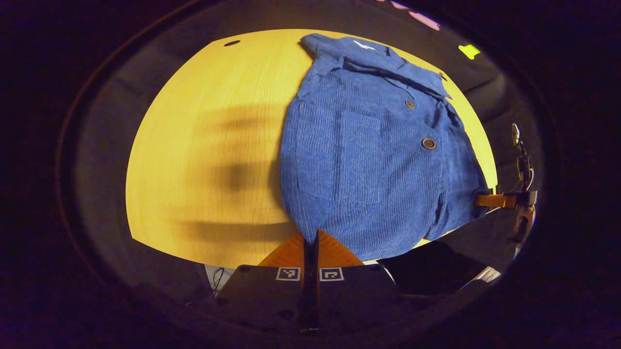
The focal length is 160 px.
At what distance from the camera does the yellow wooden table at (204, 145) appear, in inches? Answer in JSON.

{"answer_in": 6.8}

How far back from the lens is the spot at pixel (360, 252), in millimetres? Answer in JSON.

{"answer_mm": 156}

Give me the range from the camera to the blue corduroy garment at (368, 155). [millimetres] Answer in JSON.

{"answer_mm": 178}

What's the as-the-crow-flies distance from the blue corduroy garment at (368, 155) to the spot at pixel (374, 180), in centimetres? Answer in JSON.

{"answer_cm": 3.5}

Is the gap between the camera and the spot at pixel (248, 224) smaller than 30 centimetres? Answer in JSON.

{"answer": true}

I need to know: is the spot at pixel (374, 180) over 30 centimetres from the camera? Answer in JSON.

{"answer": false}

